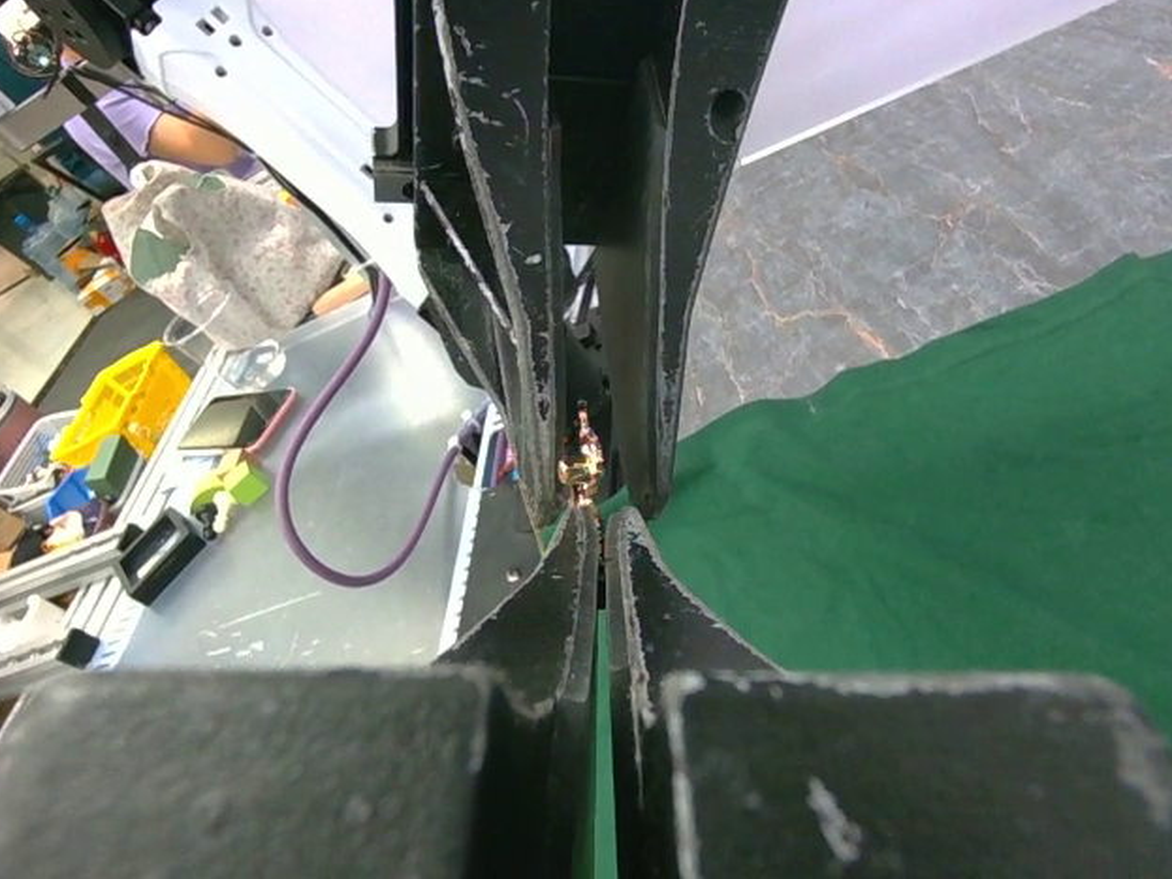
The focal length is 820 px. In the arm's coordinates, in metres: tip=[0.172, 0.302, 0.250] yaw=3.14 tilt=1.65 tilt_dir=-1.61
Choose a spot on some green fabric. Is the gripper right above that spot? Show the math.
Green fabric: pixel (1095, 492)
Going straight down, the gripper lands at: (891, 871)
Error right in the image ≈ 0.123 m
Error up in the image ≈ 0.137 m
Image right, in the arm's axes = (cos(yaw), sin(yaw)) = (cos(3.14), sin(3.14)) = (-1.000, 0.002)
Image up, in the arm's axes = (-sin(yaw), cos(yaw)) = (-0.002, -1.000)
Move = error right × image right + error up × image up = 0.123 × (-1.000, 0.002) + 0.137 × (-0.002, -1.000) = (-0.123, -0.137) m
New position = tip + move = (0.172, 0.302) + (-0.123, -0.137) = (0.049, 0.165) m
Length of the move = √((-0.123)² + (-0.137)²) = 0.184 m
Lined up (within 0.02 m)? 0.184 ≥ 0.02, so no
